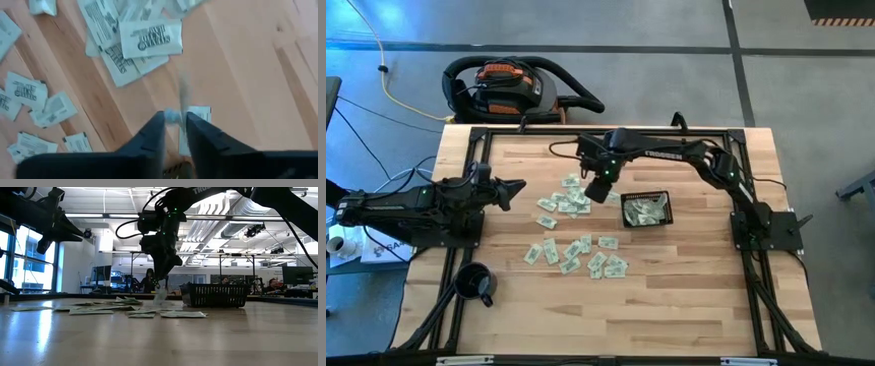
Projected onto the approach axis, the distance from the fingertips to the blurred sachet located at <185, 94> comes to three inches.
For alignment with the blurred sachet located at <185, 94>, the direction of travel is right.
